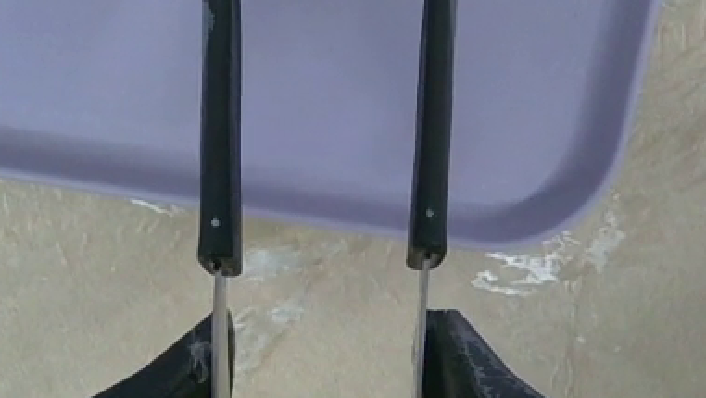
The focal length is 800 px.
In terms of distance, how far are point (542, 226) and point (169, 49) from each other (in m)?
0.107

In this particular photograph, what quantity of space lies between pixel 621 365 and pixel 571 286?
31mm

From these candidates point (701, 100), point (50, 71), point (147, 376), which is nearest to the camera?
point (147, 376)

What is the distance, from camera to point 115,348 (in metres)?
0.218

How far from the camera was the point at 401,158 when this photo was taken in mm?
212

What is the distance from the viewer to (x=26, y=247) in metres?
0.210

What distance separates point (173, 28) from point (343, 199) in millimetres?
61

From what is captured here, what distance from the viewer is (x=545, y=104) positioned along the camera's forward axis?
0.213 metres

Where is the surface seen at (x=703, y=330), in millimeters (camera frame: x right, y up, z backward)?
(105, -40, -235)

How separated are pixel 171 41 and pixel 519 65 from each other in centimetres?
9.0

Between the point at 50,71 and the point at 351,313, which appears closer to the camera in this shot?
the point at 50,71

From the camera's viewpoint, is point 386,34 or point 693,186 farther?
point 693,186

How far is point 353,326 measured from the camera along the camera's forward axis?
223 millimetres

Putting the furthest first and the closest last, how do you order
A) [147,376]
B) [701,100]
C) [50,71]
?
[701,100], [50,71], [147,376]

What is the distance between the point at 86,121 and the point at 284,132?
0.050m

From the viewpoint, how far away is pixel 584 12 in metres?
0.209

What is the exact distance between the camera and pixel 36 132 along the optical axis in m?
0.201

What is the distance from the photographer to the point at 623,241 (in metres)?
0.227

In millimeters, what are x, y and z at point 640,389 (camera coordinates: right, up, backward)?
(87, -58, -237)

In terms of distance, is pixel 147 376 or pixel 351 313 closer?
pixel 147 376

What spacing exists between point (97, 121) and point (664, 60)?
0.153m

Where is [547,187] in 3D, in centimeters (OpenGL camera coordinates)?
(5.4, 0.3, -21.7)

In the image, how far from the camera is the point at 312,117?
0.681 ft
